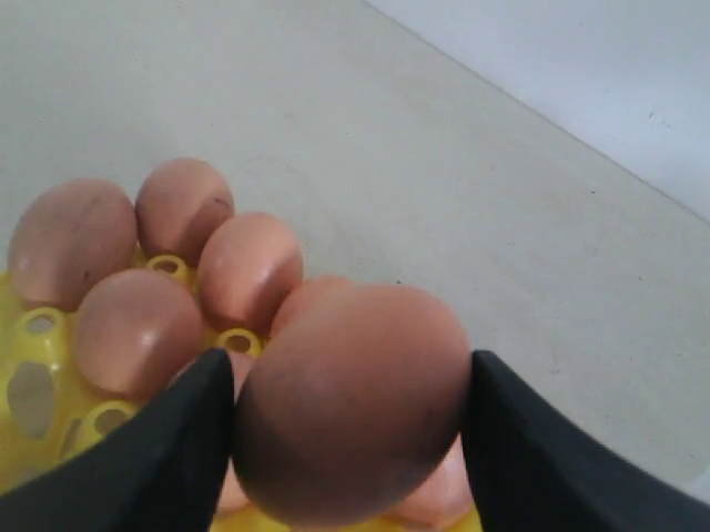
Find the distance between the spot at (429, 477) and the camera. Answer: Depth: 2.8 inches.
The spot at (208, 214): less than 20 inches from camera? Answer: yes
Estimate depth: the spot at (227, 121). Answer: 15.0 inches, roughly.
